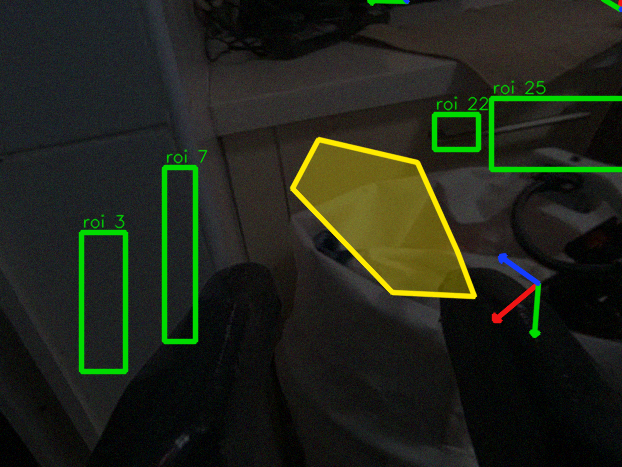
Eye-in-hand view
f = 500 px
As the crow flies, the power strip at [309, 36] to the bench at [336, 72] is 13 centimeters.
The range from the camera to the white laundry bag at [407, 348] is 30 centimeters.
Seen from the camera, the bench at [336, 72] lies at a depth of 56 centimeters.
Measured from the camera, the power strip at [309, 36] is 65 centimeters away.
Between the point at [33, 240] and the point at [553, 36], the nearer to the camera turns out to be the point at [33, 240].
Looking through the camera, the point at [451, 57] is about 55 centimeters away.
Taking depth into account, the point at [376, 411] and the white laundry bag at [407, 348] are 5 centimeters apart.
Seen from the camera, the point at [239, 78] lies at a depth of 57 centimeters.
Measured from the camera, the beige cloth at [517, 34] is 61 centimeters away.
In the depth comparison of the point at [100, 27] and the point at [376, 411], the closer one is the point at [100, 27].
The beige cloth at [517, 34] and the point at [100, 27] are 53 centimeters apart.
